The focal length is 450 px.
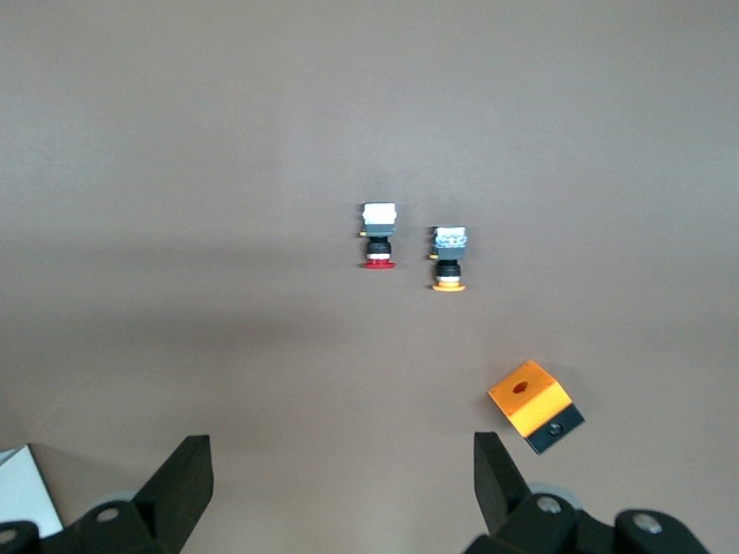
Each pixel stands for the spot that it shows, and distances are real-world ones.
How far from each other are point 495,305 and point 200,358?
0.374 m

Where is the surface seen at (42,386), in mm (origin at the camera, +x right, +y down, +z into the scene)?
(-406, 132, 544)

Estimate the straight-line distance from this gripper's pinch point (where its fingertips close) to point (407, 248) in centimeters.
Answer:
39.5

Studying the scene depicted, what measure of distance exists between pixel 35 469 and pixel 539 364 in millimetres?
653

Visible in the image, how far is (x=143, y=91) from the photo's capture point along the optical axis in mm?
492

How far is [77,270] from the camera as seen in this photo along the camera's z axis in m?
0.522

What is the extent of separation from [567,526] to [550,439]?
470 millimetres

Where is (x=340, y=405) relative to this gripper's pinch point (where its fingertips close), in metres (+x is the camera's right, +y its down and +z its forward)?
(-0.031, 0.103, 0.410)

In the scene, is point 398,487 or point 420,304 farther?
point 398,487

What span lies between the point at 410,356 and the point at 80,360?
0.407 meters

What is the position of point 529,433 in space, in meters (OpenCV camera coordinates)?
(0.180, 0.178, 0.511)

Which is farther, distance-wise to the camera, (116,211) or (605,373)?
(605,373)

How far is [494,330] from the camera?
1.866ft

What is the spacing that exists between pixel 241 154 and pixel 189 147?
59mm

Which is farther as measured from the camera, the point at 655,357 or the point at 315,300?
the point at 655,357

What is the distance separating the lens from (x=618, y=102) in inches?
20.70

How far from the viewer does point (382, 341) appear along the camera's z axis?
56.2cm

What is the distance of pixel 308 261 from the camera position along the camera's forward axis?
0.538 m

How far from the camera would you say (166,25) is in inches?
18.92

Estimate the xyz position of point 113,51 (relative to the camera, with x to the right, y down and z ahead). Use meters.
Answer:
(-0.282, -0.248, 0.482)

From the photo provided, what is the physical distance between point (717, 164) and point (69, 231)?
0.784 metres

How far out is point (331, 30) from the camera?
1.611 feet

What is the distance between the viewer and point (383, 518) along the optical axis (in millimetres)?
609

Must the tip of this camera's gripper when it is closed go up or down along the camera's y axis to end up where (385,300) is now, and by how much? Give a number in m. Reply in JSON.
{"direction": "up", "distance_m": 0.033}

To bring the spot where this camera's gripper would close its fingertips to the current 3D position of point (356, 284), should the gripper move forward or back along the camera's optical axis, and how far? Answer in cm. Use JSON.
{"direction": "forward", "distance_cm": 38.3}
